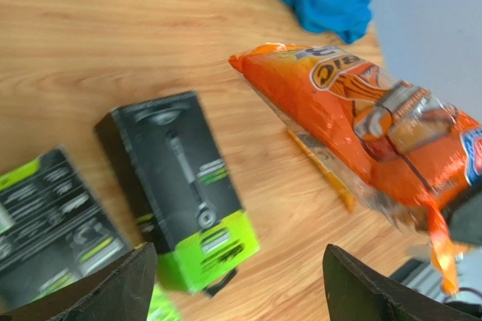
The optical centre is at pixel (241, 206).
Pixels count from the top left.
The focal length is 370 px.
- What is the vector from the point where the gripper's fingertips close together to the small orange plastic packet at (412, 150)? Camera axes: x right, y down, z forward. Unit: inches.
= [2.7, -1.6, -0.2]
